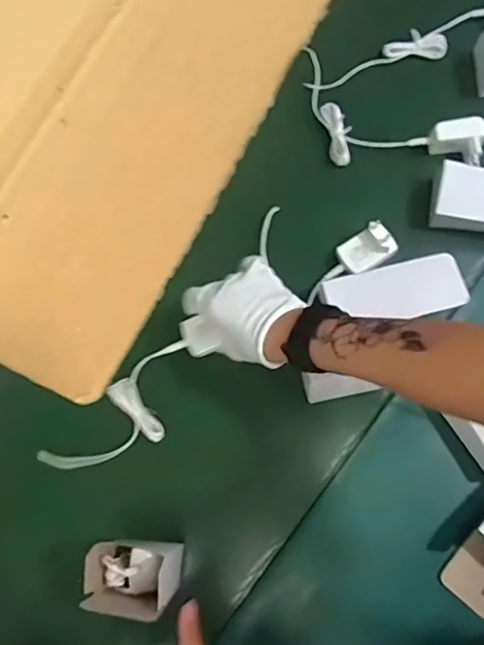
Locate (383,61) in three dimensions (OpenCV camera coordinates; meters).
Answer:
(0.175, -0.321, 0.701)

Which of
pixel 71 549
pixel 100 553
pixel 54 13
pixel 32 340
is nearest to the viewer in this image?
pixel 32 340

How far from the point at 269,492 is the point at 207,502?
2.59 inches

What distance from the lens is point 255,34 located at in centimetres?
20.4

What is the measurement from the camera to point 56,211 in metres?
0.19

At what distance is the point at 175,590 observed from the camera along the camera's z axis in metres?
0.57

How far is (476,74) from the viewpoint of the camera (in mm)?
694

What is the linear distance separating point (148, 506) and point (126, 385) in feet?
0.43

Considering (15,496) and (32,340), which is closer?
(32,340)

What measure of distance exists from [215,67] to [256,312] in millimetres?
304

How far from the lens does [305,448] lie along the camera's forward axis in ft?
1.96

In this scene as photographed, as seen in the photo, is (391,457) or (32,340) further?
(391,457)

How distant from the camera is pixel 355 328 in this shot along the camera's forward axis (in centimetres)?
43.3

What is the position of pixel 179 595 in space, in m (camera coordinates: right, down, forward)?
(-0.063, 0.277, 0.571)

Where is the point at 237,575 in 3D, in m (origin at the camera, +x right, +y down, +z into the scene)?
(-0.005, 0.261, 0.578)

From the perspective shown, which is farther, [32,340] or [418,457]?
[418,457]

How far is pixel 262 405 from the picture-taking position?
1.982ft

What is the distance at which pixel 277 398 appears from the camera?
60.3 centimetres

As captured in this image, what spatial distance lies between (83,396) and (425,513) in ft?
1.60

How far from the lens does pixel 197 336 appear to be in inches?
22.77

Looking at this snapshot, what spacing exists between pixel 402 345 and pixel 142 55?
0.27m

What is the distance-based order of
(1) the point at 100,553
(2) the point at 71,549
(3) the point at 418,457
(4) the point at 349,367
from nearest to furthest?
(4) the point at 349,367 < (1) the point at 100,553 < (3) the point at 418,457 < (2) the point at 71,549

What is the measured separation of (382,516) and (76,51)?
20.41 inches
